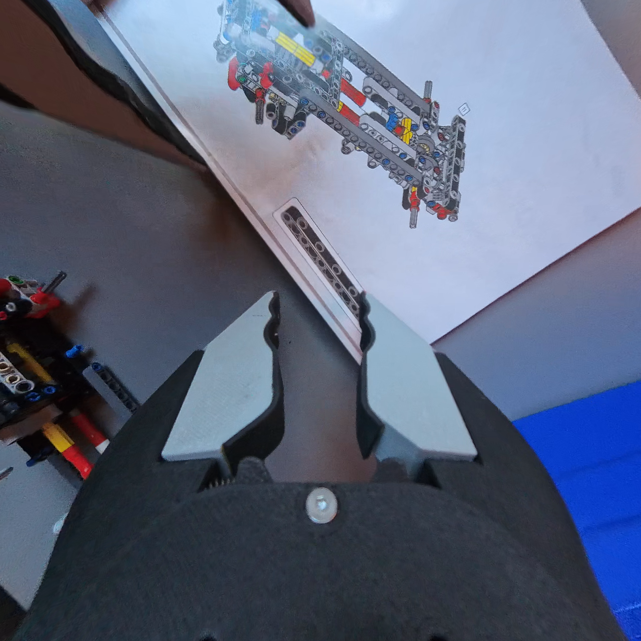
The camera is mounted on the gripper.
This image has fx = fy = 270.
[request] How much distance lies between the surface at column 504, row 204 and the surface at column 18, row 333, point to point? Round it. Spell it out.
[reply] twenty-nine centimetres
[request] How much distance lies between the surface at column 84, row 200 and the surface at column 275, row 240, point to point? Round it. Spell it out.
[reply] twelve centimetres
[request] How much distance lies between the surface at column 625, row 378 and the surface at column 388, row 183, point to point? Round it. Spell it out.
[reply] nineteen centimetres
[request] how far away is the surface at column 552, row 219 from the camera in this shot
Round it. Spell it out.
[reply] fifteen centimetres
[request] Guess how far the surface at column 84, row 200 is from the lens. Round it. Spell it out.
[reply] sixteen centimetres
